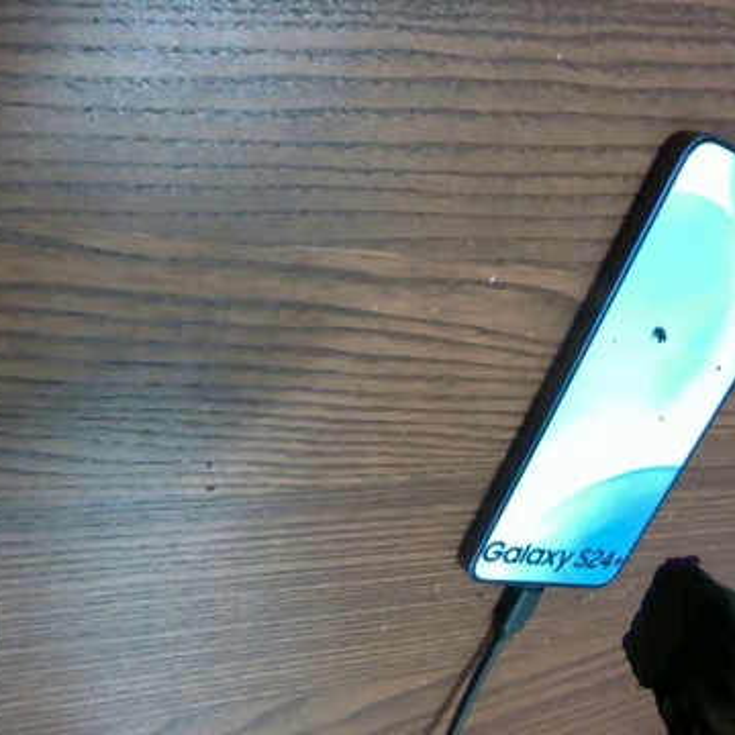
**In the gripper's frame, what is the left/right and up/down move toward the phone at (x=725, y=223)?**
Right: 0.134 metres; up: 0.025 metres

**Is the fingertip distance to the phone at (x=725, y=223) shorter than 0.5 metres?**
Yep

